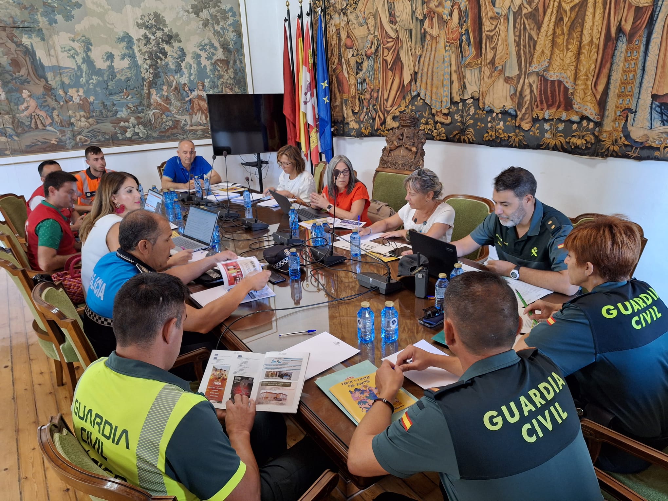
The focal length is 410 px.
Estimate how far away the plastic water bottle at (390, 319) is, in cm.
148.5
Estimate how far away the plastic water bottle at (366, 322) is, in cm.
148.7
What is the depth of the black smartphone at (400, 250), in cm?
240.8
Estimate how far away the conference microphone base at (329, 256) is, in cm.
227.0
